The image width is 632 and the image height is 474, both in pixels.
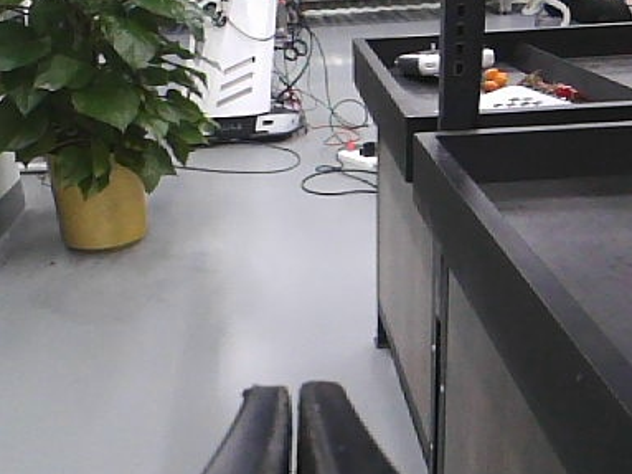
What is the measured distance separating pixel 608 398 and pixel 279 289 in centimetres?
193.9

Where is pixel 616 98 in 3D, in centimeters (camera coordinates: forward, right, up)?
(146.0, 52.6, 24.4)

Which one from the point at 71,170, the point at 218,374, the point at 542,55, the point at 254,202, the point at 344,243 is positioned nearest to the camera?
the point at 542,55

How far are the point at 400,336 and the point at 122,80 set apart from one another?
1.221 meters

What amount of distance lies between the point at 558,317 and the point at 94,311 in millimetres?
1897

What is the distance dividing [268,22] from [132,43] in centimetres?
148.9

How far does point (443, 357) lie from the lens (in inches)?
50.00

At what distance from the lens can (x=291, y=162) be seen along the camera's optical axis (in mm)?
3651

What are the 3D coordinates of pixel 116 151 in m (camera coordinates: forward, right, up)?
(2.594, -0.641, 0.275)

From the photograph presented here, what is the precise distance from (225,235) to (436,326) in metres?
1.608

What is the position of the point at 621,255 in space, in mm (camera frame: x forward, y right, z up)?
(891, 326, -20)

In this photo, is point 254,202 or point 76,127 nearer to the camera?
point 76,127

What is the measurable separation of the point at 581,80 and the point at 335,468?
161.5 centimetres

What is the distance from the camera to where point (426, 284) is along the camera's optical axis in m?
1.433

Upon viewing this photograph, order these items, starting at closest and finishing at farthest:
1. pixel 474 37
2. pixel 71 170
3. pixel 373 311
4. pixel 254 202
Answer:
pixel 474 37 → pixel 373 311 → pixel 71 170 → pixel 254 202

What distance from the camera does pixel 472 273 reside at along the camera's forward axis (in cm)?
86.7

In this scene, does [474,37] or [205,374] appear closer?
[474,37]

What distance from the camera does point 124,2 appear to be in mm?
2394

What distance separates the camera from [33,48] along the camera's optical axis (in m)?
2.345

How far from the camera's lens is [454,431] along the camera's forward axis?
1220 mm

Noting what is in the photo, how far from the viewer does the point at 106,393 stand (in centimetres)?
192.6

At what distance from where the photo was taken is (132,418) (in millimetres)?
1831

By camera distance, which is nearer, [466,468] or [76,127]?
[466,468]
